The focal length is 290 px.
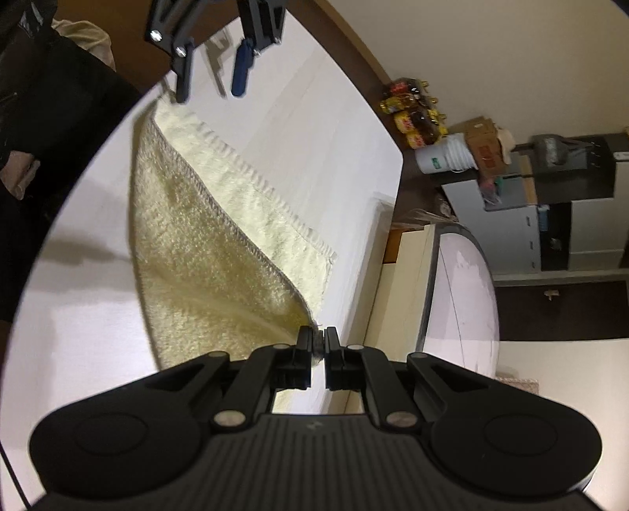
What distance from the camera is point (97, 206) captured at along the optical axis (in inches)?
6.63

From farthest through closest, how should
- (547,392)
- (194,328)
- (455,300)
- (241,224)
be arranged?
(547,392) → (455,300) → (241,224) → (194,328)

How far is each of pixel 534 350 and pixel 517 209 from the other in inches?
51.82

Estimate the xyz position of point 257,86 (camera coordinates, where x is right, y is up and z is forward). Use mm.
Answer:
(-66, 203, 281)

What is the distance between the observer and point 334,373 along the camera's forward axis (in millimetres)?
102

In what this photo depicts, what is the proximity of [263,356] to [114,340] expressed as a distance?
157mm

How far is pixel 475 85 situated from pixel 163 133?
7.264 ft

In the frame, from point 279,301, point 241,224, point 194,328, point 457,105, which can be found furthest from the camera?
point 457,105

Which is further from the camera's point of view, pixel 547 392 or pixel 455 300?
pixel 547 392

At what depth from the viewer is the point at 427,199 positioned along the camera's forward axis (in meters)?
2.22

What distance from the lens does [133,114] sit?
0.18 meters

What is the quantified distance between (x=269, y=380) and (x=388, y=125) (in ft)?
7.05

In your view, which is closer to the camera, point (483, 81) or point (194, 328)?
point (194, 328)

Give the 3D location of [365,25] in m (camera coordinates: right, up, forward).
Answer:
(0.339, 1.640, 1.469)

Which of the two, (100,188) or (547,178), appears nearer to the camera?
(100,188)

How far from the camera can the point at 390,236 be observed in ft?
1.54

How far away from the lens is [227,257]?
167 millimetres

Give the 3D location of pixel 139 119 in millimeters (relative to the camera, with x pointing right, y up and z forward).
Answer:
(-146, 123, 188)

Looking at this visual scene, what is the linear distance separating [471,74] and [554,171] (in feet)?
3.78

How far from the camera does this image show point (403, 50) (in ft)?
5.08

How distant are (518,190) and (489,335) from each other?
2.10 meters

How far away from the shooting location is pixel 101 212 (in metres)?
0.17

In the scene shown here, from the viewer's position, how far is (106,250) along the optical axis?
17.5 cm
